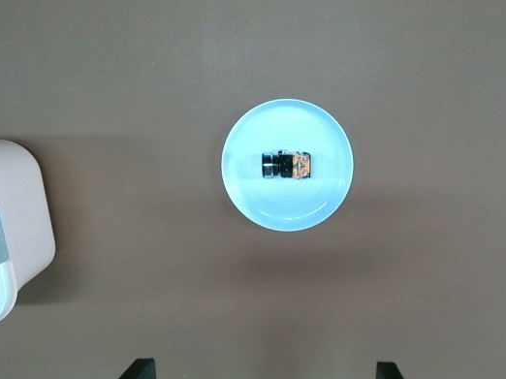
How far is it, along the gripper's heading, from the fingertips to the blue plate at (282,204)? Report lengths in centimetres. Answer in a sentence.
The remaining forward travel before the fingers are even with the blue plate at (282,204) is 40.3 cm.
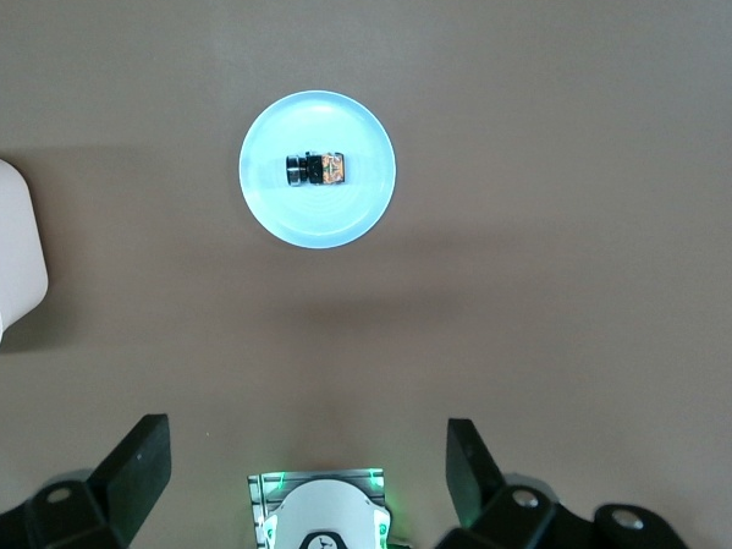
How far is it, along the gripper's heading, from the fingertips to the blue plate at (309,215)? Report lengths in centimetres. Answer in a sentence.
The remaining forward travel before the fingers are even with the blue plate at (309,215) is 43.4 cm.
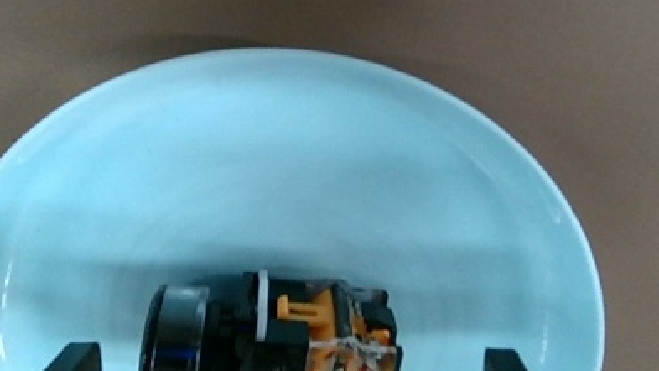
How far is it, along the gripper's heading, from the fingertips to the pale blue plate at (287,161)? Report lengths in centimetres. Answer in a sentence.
The remaining forward travel before the fingers are even with the pale blue plate at (287,161) is 1.9 cm.
